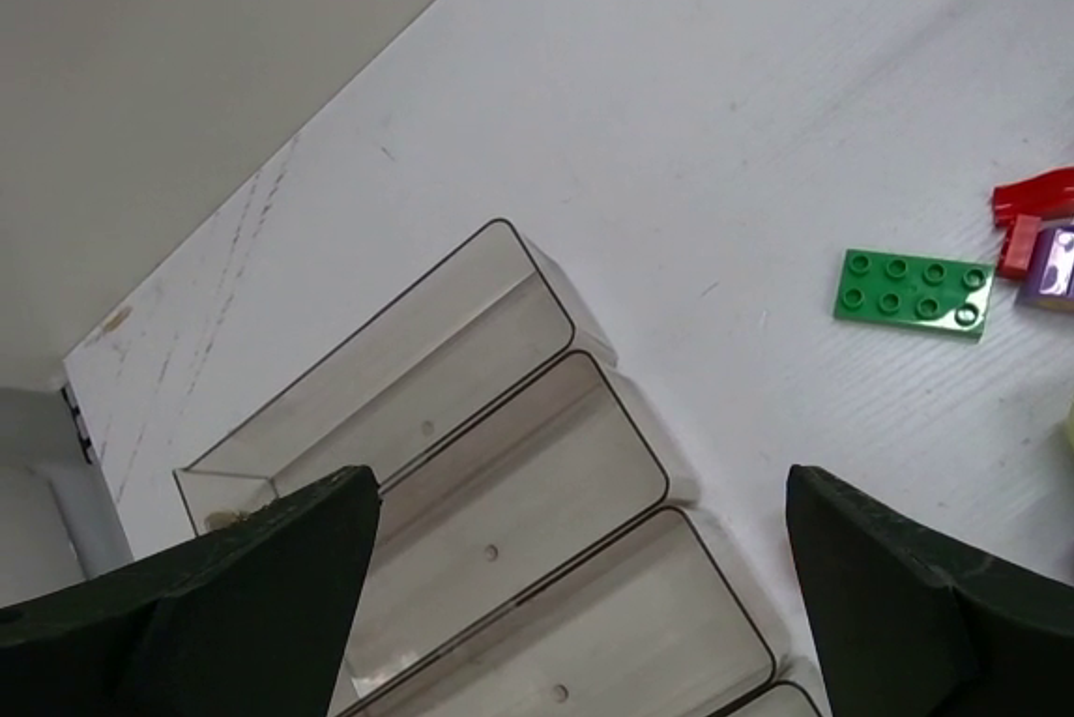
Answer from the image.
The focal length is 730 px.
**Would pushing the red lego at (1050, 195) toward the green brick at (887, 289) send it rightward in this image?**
no

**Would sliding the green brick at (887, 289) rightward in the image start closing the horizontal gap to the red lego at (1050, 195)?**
yes

